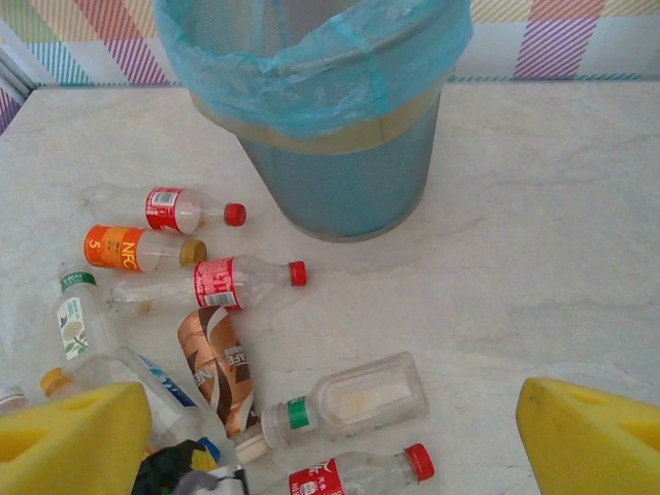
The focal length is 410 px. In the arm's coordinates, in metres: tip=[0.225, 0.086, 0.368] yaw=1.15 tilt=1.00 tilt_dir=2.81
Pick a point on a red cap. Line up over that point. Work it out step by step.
Red cap: at (418, 454)
Spot straight below the gripper: (380, 467)
Gap right in the picture ≈ 0.035 m
Gap up in the picture ≈ 0.010 m
Picture right, in the arm's axes = (cos(yaw), sin(yaw)) = (cos(1.15), sin(1.15)) = (0.408, 0.913)
Picture up, in the arm's axes = (-sin(yaw), cos(yaw)) = (-0.913, 0.408)
Move = gap right × picture right + gap up × picture up = 0.035 × (0.408, 0.913) + 0.010 × (-0.913, 0.408) = (0.005, 0.036) m
Target = tip + move = (0.225, 0.086) + (0.005, 0.036) = (0.230, 0.122) m
Length of the move = √(0.005² + 0.036²) = 0.036 m
Lined up before the move (within 0.02 m)? 0.036 ≥ 0.02, so no
